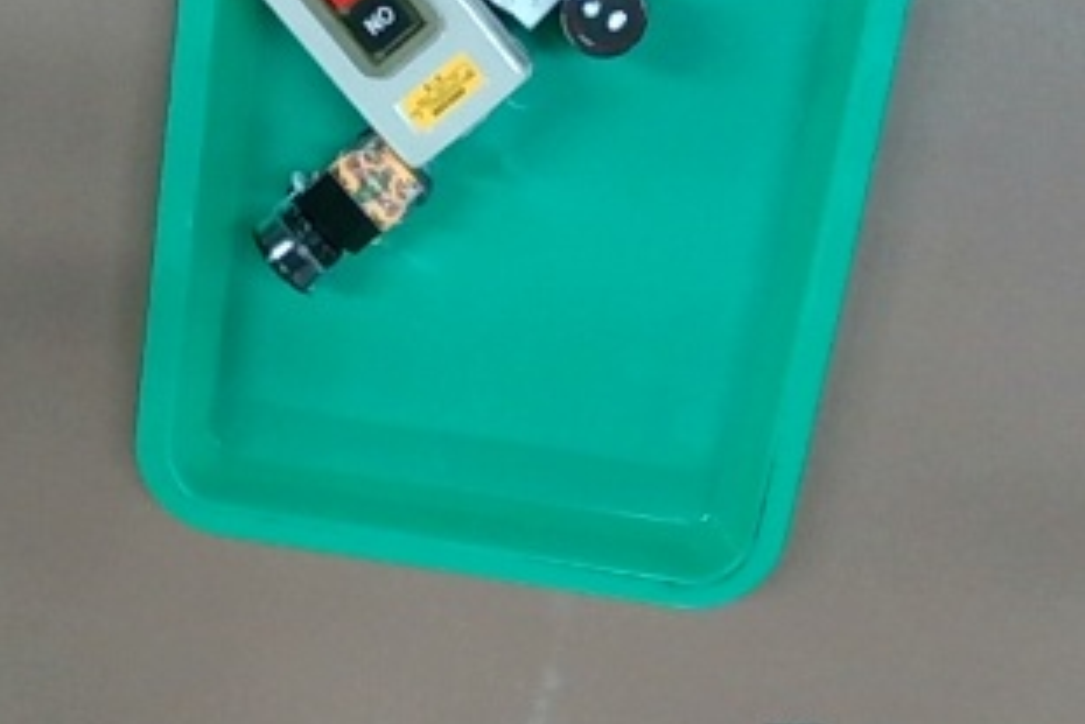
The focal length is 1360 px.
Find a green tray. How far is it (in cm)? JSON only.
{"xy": [558, 386], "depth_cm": 55.8}
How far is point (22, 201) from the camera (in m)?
0.551
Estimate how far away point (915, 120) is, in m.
0.525
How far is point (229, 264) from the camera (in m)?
0.547
